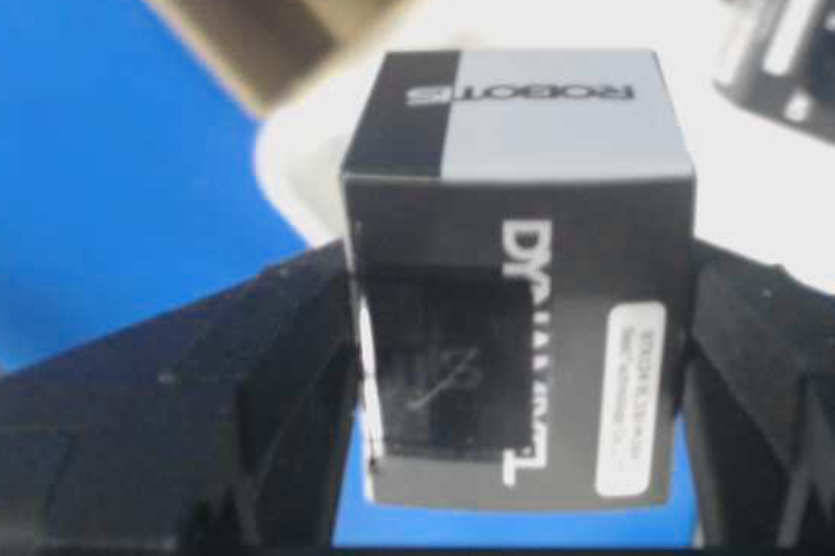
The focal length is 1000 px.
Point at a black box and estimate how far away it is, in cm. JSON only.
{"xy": [516, 182], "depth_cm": 12.4}
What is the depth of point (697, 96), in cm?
44.8
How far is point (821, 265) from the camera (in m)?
0.474
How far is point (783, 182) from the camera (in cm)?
46.0
